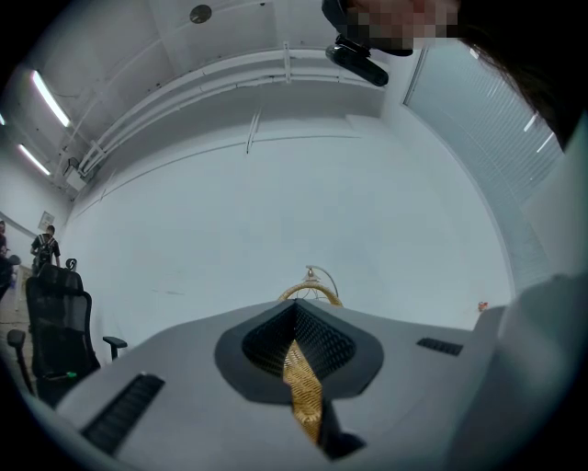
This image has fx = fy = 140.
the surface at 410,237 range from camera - 23.6 inches.
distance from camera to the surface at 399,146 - 35.9 inches.
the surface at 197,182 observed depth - 31.9 inches.
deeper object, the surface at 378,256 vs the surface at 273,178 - The surface at 273,178.
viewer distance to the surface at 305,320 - 3.5 inches.
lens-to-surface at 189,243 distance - 25.1 inches.
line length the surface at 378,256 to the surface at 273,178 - 27.4 inches.
